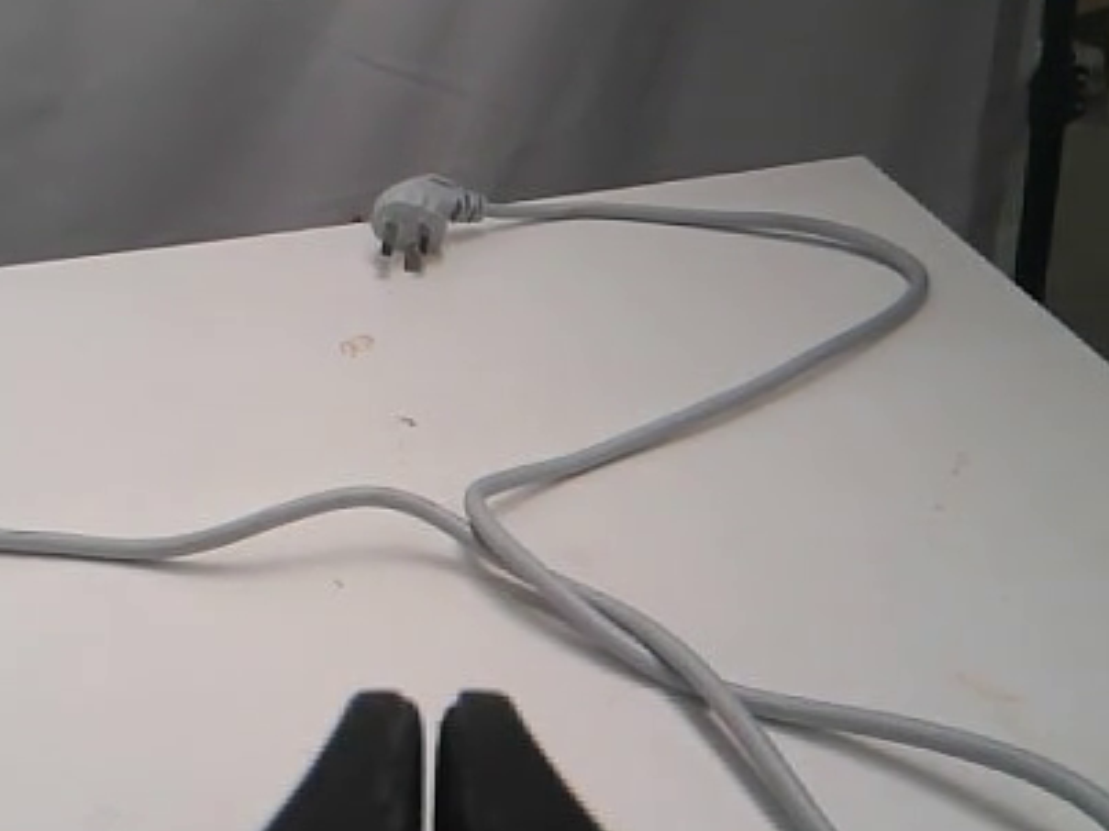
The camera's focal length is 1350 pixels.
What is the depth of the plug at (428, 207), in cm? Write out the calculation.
True size ≈ 4.8 cm
Opposite edges: (380, 249), (455, 184)
Size in the image = √((455 - 380)² + (249 - 184)²) = 99 px
Depth = focal length × true size / size in the image = 1350 × 4.8 / 99 = 65.5 cm
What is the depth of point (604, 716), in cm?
37.6
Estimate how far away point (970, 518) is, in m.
0.439
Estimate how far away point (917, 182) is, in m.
1.023
